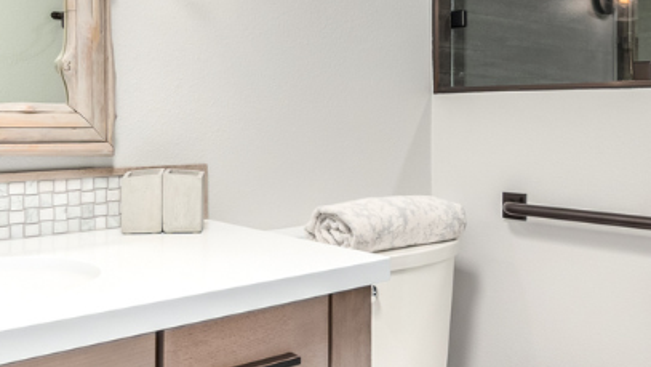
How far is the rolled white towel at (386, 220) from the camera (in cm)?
169.1
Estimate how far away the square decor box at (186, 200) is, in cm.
146.7
